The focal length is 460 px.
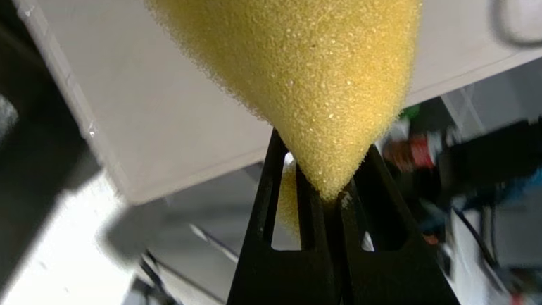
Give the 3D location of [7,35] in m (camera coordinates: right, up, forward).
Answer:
(-0.333, 0.147, 0.571)

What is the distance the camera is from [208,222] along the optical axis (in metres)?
0.974

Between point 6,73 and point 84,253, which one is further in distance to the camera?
point 6,73

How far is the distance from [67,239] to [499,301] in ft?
4.035

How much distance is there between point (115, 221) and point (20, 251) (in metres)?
0.084

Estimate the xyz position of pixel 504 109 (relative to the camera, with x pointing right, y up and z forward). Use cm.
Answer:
(63.2, 11.7, 122.2)

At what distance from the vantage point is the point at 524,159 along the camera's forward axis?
543 millimetres

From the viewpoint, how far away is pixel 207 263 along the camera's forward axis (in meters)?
1.219

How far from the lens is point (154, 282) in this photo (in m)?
1.158

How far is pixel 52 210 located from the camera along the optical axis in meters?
0.389

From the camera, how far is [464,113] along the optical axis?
122.7cm

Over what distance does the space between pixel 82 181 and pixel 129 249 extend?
81 millimetres

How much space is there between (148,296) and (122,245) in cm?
75.7

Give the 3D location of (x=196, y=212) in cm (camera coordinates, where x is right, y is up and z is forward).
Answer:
(-15.5, -12.2, 94.8)

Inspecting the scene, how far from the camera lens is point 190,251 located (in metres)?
1.175

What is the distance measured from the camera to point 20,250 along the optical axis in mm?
371

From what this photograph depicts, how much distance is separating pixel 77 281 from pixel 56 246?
0.117 feet

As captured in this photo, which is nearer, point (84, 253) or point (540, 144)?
point (84, 253)

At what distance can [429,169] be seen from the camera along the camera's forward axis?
2.119ft

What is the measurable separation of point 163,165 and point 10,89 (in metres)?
0.334
